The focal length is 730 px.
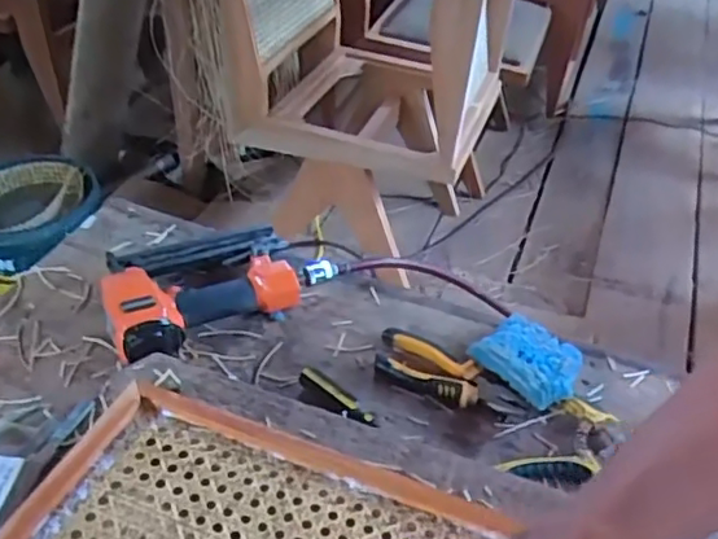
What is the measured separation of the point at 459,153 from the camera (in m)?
1.738

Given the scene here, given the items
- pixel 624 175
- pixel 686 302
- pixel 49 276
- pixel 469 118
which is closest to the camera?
pixel 49 276

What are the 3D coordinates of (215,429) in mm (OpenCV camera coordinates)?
(-109, 122, 551)

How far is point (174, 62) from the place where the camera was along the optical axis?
1642mm

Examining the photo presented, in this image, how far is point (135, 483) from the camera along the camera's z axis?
50.8 cm

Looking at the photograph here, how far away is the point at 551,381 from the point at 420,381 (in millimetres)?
127

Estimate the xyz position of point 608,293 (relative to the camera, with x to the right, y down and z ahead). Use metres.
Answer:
(0.694, 0.067, 2.019)

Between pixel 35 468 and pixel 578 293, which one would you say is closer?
pixel 35 468

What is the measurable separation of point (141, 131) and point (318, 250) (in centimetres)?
65.5

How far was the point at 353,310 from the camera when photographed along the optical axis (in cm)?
80.9

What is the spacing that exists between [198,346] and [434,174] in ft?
3.337

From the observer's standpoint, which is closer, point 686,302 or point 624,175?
point 686,302

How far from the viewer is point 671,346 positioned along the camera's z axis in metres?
1.889

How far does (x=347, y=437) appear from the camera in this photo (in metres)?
0.591

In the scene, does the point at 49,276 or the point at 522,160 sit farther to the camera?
the point at 522,160

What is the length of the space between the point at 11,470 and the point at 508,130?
7.883ft

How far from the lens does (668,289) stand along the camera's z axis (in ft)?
6.690

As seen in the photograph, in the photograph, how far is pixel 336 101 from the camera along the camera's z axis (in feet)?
6.778

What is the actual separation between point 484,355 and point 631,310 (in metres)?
1.389

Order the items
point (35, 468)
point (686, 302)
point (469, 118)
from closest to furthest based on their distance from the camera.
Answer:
1. point (35, 468)
2. point (469, 118)
3. point (686, 302)

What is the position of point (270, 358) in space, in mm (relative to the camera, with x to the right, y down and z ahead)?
(-90, 90, 738)

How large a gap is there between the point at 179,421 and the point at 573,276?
1732mm

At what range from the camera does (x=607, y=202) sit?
248.1 centimetres
